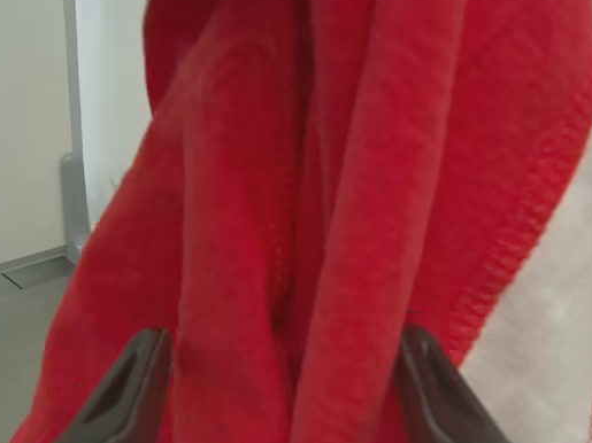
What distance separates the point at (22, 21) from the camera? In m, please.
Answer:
Maybe 0.735 m.
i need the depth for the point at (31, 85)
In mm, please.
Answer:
Around 769 mm.
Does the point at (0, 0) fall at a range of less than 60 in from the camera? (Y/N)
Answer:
Y
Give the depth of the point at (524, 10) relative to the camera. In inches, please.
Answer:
Roughly 4.0 in from the viewpoint.
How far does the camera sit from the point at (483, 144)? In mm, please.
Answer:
105 mm, roughly.
